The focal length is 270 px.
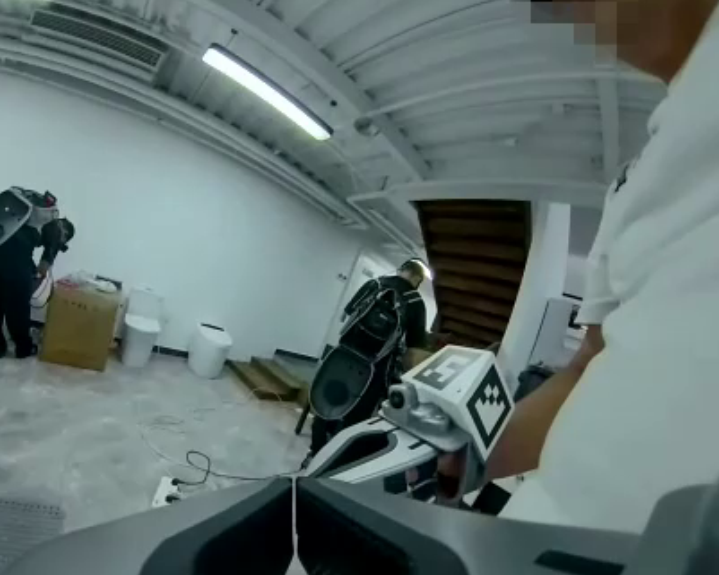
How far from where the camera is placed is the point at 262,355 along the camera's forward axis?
353.3 centimetres

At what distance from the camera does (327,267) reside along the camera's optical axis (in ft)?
13.694

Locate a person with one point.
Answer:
(18, 274)

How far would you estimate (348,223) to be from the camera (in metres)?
4.060

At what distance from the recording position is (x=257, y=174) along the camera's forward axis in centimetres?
316.8

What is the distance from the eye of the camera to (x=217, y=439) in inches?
56.98

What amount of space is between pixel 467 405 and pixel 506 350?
215.9cm

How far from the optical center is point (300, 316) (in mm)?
3923

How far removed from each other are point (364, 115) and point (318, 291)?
102.13 inches

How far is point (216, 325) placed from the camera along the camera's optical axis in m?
2.986

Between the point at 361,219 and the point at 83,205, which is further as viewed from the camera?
the point at 361,219

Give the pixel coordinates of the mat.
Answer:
(8, 534)

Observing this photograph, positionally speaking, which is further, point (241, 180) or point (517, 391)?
point (241, 180)

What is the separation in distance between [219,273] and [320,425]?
2.220 metres

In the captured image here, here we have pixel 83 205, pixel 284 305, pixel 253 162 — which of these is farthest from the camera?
pixel 284 305

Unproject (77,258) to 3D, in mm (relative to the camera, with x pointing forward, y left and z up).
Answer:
(1811, 2671, 465)

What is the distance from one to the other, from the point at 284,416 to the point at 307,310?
190.6 centimetres

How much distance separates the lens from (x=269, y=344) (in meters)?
3.593

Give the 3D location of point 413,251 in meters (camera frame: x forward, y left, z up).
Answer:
(4.404, -0.840, 0.565)
